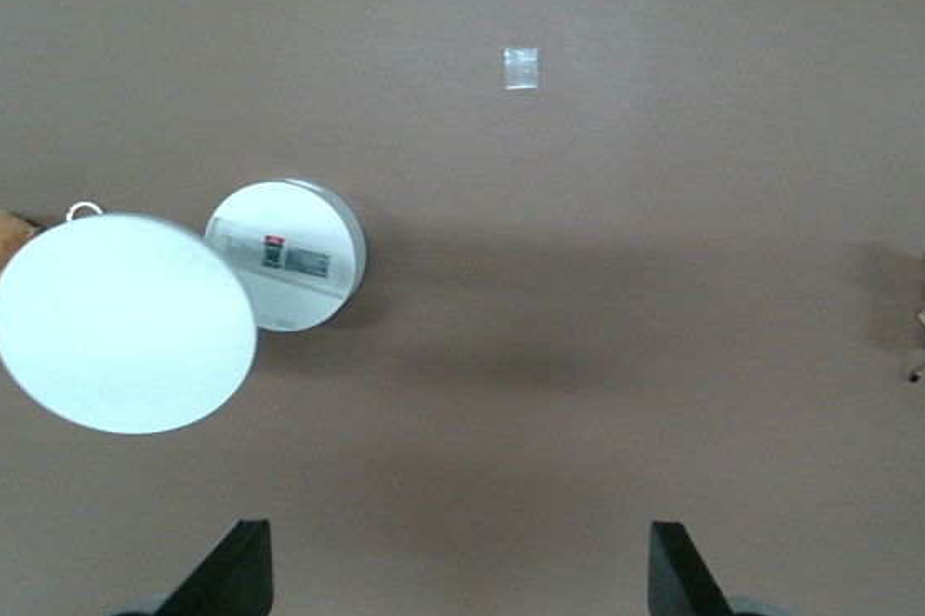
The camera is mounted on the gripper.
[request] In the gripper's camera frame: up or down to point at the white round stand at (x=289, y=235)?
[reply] up
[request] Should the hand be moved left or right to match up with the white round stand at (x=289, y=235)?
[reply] left
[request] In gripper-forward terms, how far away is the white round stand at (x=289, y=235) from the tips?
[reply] 0.337 m
